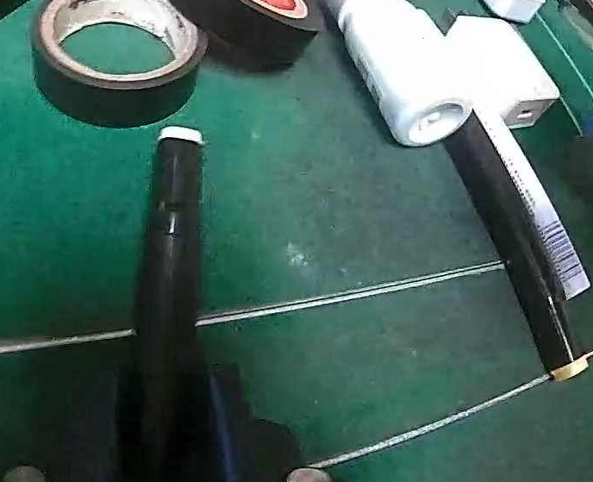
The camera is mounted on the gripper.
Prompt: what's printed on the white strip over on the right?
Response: a barcode with black lines

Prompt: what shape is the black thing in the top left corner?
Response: it's a round ring with a hole in the middle.

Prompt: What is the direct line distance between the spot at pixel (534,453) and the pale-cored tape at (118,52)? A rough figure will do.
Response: 20 centimetres.

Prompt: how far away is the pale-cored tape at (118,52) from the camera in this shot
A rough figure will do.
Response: 17 centimetres.

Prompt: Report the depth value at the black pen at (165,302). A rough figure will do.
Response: 13 centimetres.

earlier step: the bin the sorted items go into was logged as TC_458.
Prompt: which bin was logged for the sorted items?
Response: bin TC_458

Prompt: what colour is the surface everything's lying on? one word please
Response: green

